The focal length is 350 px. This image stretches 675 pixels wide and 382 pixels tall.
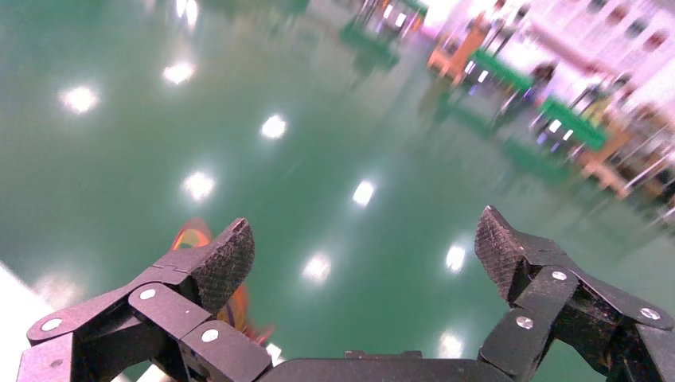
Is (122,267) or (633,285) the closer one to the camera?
(122,267)

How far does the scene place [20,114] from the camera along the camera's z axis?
1.560 meters

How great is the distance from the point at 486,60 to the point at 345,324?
15.766ft

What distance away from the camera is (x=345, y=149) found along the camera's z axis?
248.5 cm

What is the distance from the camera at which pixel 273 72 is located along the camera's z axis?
107.82 inches

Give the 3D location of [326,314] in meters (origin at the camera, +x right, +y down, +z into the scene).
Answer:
(-0.059, 0.538, 1.555)

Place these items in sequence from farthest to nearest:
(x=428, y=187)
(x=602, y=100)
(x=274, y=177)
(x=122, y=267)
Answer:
(x=602, y=100) > (x=428, y=187) > (x=274, y=177) > (x=122, y=267)

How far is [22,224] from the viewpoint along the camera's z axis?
1.267 m

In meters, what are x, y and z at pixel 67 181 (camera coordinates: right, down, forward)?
(-1.143, -0.054, 1.442)

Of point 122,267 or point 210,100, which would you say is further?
point 210,100

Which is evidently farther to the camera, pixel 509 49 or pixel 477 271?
pixel 509 49

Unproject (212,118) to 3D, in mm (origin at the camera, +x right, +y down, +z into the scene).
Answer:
(-761, -455, 2077)

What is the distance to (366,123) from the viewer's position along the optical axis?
286.7cm

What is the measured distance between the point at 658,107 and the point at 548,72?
1.569m

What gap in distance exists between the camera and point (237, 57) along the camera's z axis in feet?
8.708

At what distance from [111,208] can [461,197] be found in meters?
2.350

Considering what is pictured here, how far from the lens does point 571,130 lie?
16.025ft

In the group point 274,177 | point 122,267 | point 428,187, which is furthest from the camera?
point 428,187

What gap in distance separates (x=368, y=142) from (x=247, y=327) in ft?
5.644

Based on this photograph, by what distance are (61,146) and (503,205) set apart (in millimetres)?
3074

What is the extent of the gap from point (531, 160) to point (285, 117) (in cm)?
306.1

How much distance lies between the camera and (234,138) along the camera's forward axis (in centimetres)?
204.6

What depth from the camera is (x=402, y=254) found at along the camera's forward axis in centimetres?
203.1
